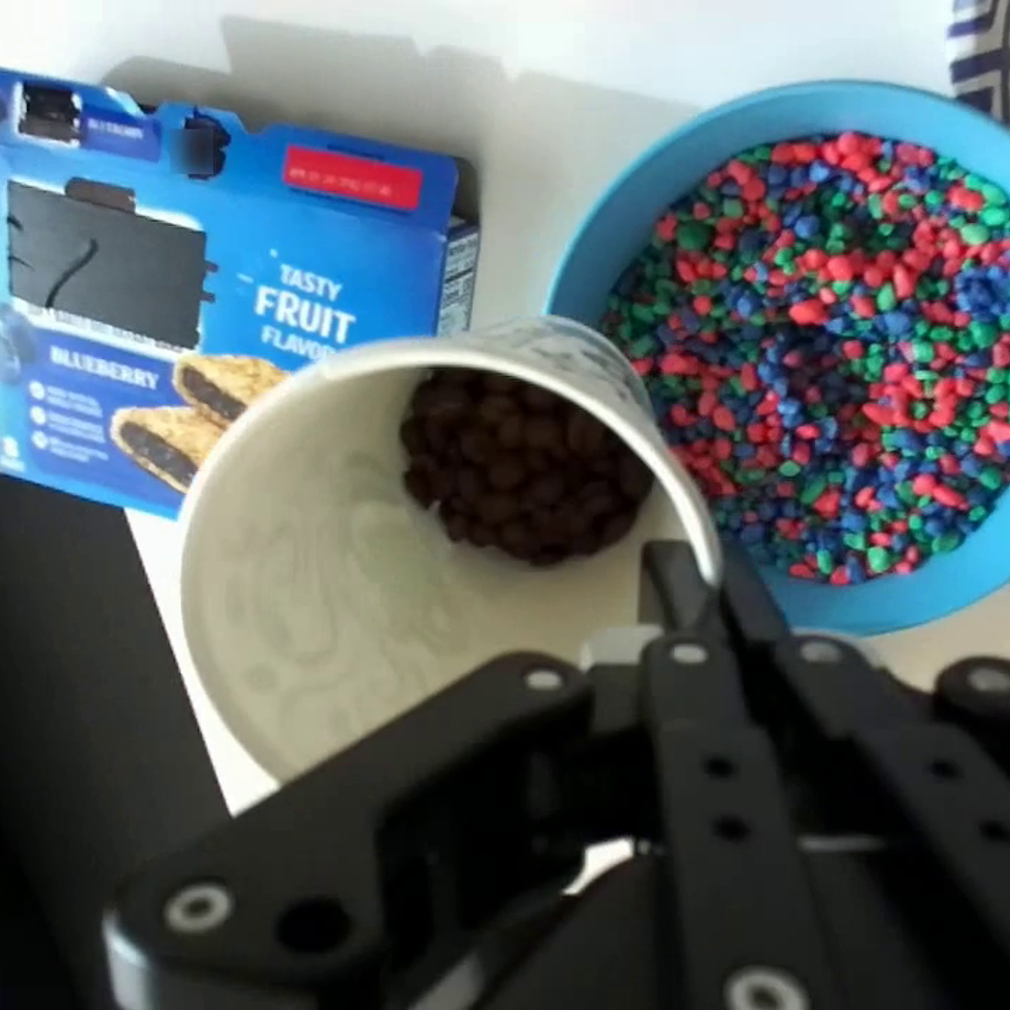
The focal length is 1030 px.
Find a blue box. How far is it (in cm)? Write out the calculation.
Position in the image: (211, 250)
Endpoints: (160, 514), (237, 116)
Size in the image = √((237 − 160)² + (514 − 116)²) = 405 px
True size ≈ 16.7 cm
Depth = focal length × true size ÷ size in the image = 1030 × 16.7 ÷ 405 = 42.5 cm
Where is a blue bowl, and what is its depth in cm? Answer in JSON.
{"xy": [828, 107], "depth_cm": 29.9}
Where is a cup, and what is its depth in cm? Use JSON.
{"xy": [348, 612], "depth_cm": 20.6}
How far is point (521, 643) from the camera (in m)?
0.229
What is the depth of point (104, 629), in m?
1.016
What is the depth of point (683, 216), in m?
0.341
